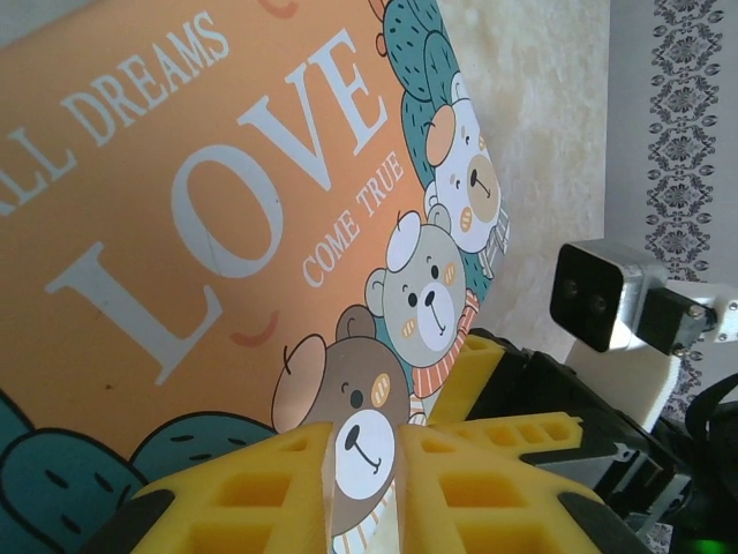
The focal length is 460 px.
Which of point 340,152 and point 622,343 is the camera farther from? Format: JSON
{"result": "point 622,343"}
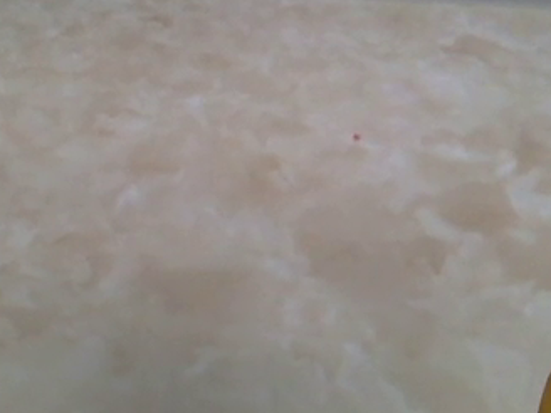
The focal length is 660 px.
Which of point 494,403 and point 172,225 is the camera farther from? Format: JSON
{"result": "point 172,225"}
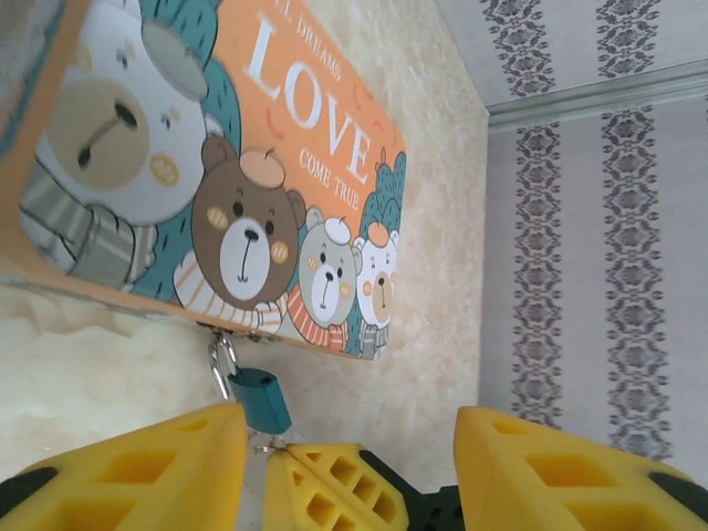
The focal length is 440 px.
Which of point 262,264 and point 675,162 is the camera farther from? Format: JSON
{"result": "point 675,162"}
